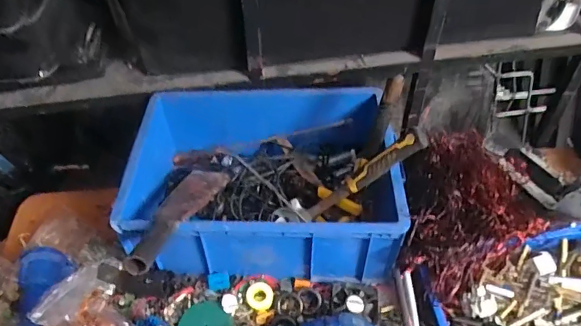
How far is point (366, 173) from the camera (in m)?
0.799
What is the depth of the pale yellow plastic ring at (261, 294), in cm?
82.4
